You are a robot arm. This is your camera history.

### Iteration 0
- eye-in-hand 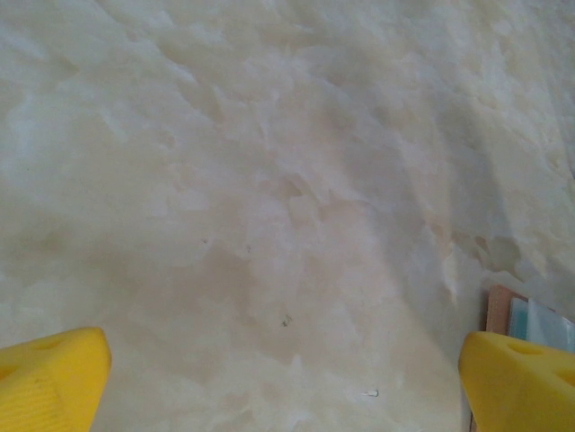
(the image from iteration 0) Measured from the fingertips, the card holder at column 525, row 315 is 19 cm away.

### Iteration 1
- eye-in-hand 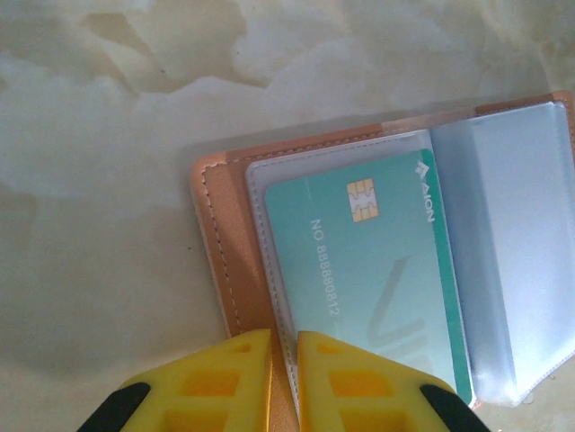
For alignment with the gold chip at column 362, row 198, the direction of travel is right.
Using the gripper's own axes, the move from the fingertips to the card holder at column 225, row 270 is 2 cm left, 2 cm up and 1 cm forward.
